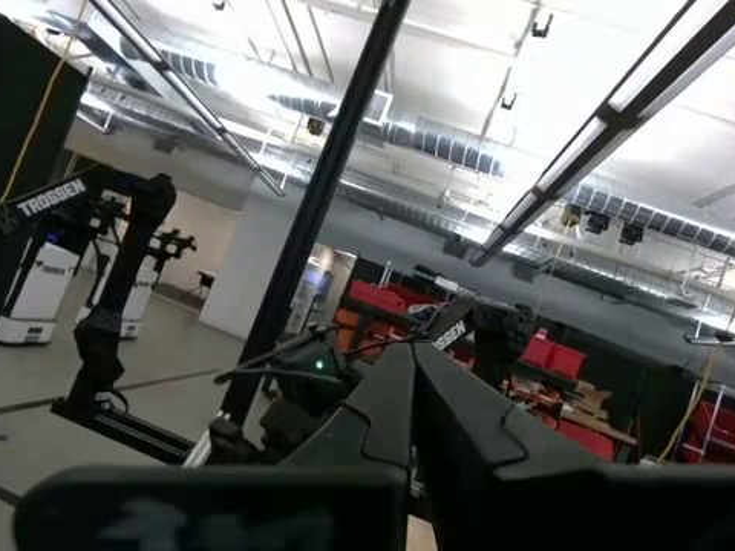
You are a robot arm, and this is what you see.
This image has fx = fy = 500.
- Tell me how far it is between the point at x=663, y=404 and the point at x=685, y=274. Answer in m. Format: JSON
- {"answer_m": 1.167}
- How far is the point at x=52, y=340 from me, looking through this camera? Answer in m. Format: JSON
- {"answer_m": 3.877}
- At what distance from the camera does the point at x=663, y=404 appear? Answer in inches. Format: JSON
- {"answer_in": 168.1}
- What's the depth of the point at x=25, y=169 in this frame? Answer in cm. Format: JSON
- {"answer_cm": 198.8}
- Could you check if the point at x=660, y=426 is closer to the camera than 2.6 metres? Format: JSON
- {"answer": false}
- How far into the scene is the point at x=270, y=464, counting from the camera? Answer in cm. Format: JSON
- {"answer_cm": 53.4}
